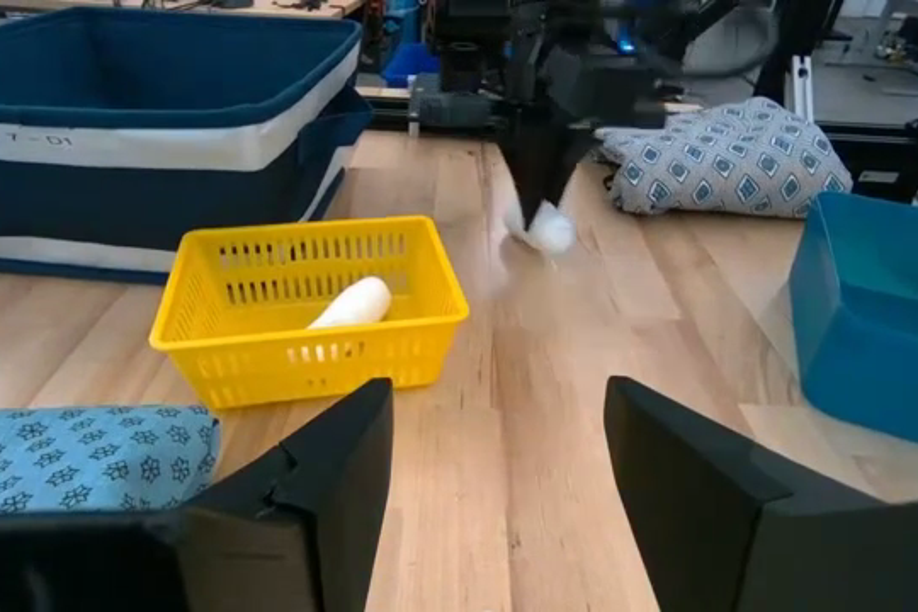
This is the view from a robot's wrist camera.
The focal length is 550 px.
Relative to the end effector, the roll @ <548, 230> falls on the right.
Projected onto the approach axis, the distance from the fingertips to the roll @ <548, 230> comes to 12 inches.
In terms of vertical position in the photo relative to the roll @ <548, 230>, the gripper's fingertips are further down.
